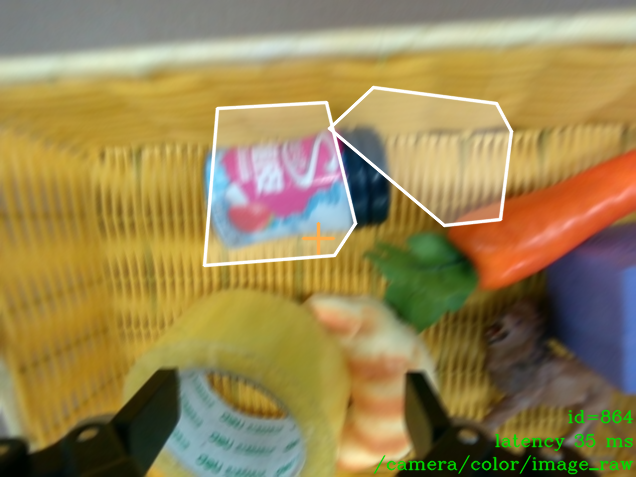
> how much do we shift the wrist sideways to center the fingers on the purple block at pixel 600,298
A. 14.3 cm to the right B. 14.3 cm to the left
A. 14.3 cm to the right
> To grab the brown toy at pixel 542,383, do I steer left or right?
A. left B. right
B. right
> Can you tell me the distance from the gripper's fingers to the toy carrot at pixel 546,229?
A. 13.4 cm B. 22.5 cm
A. 13.4 cm
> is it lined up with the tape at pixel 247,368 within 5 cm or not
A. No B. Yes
B. Yes
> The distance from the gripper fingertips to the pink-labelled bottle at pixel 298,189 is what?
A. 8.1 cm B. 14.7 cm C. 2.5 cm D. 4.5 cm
A. 8.1 cm
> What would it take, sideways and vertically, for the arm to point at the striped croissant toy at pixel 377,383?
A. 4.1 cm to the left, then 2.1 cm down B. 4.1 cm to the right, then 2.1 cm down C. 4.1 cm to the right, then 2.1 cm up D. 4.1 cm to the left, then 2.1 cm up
B. 4.1 cm to the right, then 2.1 cm down
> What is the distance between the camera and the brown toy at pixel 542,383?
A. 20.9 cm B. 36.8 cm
A. 20.9 cm
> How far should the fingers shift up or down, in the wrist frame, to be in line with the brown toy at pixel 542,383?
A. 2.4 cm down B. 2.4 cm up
A. 2.4 cm down
